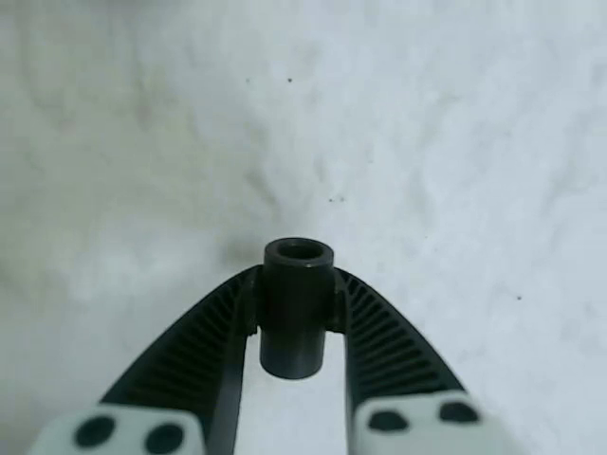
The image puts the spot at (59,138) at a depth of 145 mm.
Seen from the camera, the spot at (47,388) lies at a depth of 171 mm.
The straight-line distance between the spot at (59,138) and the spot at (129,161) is 24 mm.
